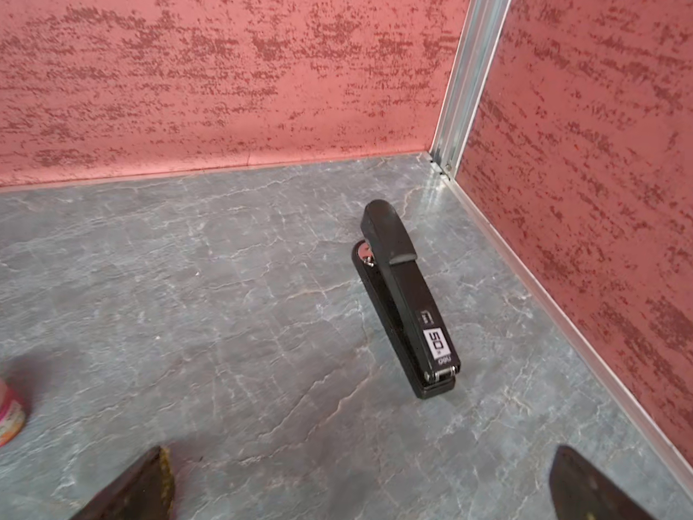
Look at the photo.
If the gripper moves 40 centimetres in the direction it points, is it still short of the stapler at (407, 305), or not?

No

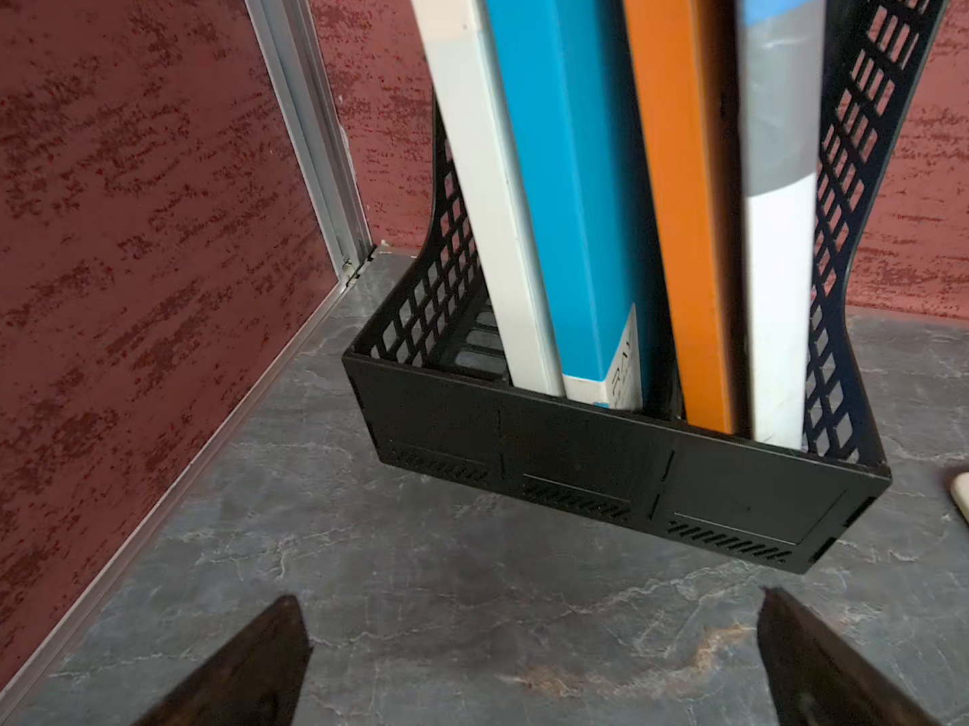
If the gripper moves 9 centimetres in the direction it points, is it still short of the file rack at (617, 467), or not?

Yes

